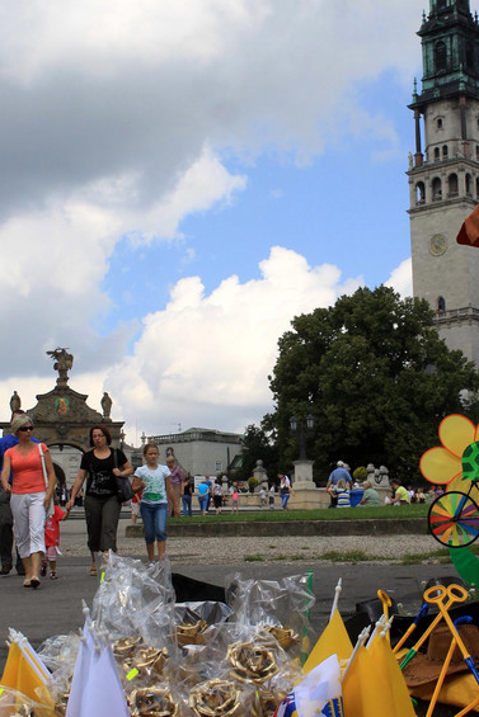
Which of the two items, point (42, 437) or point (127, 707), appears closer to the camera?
point (127, 707)

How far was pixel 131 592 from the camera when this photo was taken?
11.7ft

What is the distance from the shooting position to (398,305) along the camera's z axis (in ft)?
235

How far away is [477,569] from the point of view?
618 cm

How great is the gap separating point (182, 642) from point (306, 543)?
16391mm

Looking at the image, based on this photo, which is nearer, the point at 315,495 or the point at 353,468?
the point at 315,495

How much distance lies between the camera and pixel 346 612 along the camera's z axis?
29.5 feet

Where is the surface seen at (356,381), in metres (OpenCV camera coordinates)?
(7.15, 1.41, 67.55)

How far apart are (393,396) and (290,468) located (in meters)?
7.77

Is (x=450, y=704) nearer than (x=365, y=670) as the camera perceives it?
No

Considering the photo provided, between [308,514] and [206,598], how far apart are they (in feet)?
88.8

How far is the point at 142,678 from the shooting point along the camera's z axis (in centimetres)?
300

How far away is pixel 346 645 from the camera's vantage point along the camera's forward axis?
10.0ft

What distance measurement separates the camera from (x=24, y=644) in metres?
3.17

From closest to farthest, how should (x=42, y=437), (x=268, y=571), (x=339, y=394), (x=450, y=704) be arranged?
(x=450, y=704)
(x=268, y=571)
(x=339, y=394)
(x=42, y=437)

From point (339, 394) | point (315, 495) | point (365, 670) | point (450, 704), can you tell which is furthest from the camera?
point (339, 394)

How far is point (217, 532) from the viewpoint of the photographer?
942 inches

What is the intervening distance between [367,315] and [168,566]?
6714 cm

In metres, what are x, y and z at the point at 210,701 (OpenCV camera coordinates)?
(-0.08, 0.91, 2.90)

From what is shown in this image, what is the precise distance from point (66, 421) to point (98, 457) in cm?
6856

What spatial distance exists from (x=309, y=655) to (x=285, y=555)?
13.0m

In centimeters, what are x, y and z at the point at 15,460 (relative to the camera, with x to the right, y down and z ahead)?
(-234, 107, 1167)

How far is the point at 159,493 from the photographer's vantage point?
1315 cm
